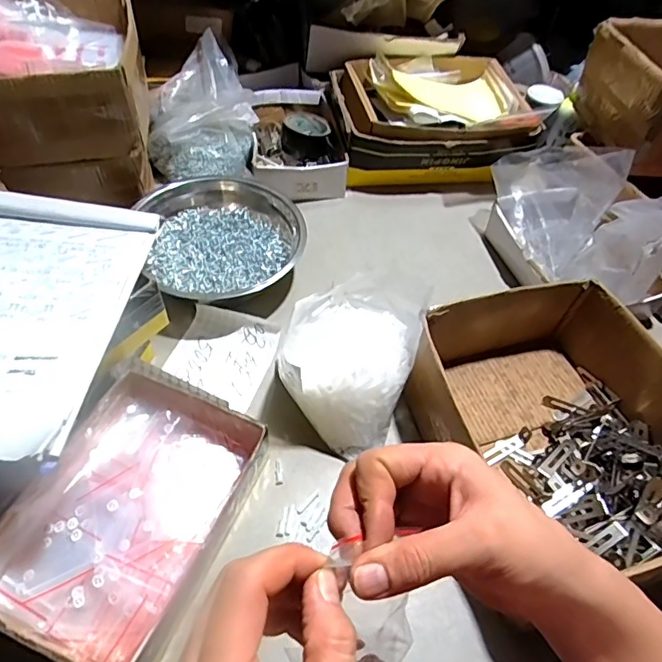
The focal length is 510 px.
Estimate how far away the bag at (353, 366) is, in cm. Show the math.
Edges: (402, 275), (337, 454)
Real size ~ 23.0 cm
Apparent size = sqrt((402 - 337)**2 + (454 - 275)**2) = 190 px
Distance = focal length * real size / apparent size = 510 * 23.0 / 190 = 61.7 cm
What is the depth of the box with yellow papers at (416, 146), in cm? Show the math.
Edges: (338, 122), (548, 116)
Real size ~ 38.3 cm
Apparent size = sqrt((548 - 338)**2 + (122 - 116)**2) = 210 px
Distance = focal length * real size / apparent size = 510 * 38.3 / 210 = 93.0 cm
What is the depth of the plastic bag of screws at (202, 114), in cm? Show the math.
Edges: (208, 28), (208, 176)
Real size ~ 24.7 cm
Apparent size = 176 - 28 = 148 px
Distance = focal length * real size / apparent size = 510 * 24.7 / 148 = 85.1 cm
